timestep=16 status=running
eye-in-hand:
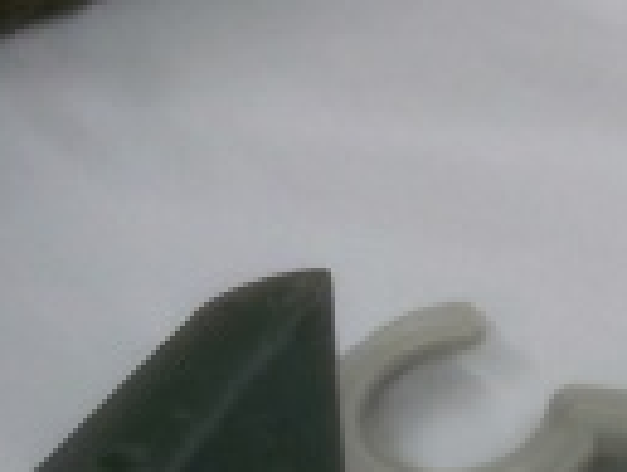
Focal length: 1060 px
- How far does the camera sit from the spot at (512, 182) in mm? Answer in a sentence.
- The picture puts the spot at (512, 182) at a depth of 302 mm.
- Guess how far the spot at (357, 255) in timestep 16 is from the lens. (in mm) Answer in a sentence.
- The depth of the spot at (357, 255) in timestep 16 is 290 mm.
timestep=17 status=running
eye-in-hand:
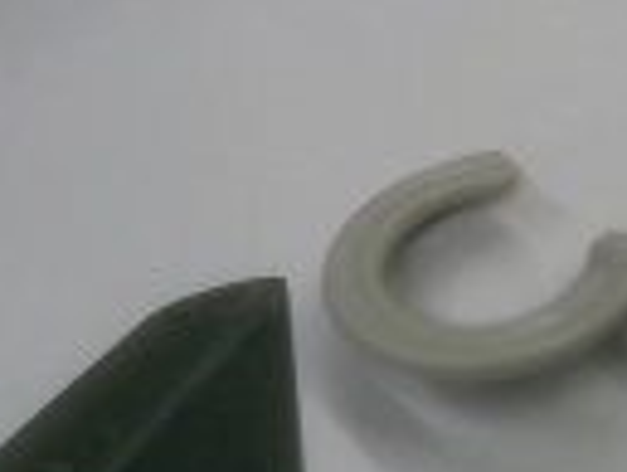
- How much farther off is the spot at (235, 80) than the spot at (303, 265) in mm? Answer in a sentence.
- Behind the spot at (303, 265), at a greater camera distance, sits the spot at (235, 80), by 46 mm.
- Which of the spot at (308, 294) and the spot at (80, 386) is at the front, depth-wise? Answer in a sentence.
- Measured from the camera, the closer of the spot at (308, 294) and the spot at (80, 386) is the spot at (80, 386).
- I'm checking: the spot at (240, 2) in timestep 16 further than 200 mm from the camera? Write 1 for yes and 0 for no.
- 1
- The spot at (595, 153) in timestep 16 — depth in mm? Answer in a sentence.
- The picture puts the spot at (595, 153) in timestep 16 at a depth of 306 mm.
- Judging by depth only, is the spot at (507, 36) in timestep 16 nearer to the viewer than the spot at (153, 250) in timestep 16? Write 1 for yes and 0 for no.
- 0
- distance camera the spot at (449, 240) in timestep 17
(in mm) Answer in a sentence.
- In camera coordinates, the spot at (449, 240) in timestep 17 has a depth of 236 mm.
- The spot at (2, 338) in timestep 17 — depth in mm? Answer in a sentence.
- Seen from the camera, the spot at (2, 338) in timestep 17 lies at a depth of 244 mm.
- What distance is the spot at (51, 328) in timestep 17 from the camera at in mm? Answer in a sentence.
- The camera is separated from the spot at (51, 328) in timestep 17 by 243 mm.
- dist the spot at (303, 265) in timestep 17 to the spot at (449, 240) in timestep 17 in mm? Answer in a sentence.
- Going straight from the spot at (303, 265) in timestep 17 to the spot at (449, 240) in timestep 17 covers 32 mm.
